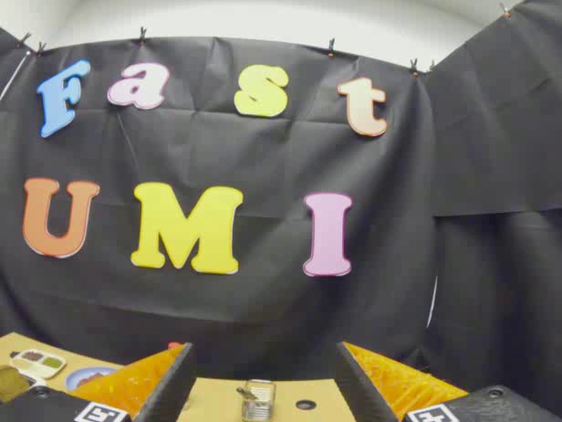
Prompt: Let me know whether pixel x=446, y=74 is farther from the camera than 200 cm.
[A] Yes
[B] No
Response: B

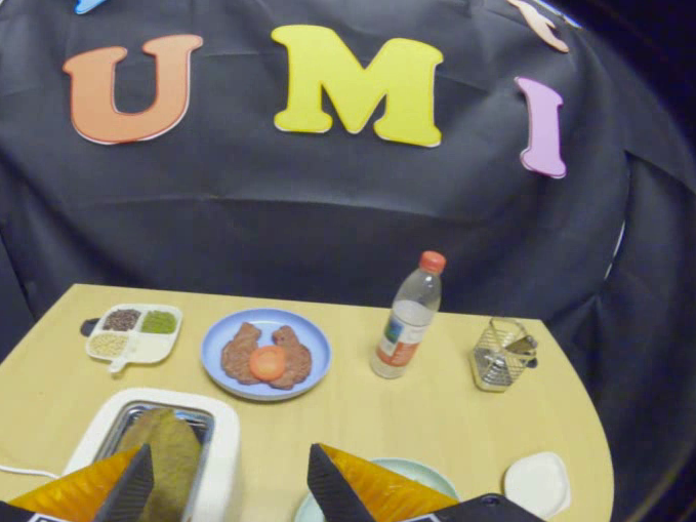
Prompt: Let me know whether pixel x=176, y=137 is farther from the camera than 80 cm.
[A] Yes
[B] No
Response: B

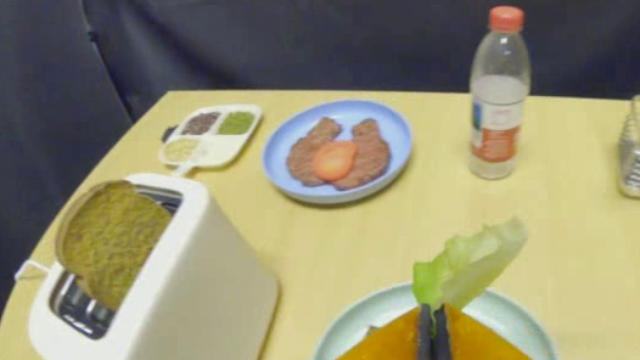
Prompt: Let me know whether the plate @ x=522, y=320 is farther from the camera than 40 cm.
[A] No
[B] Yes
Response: A

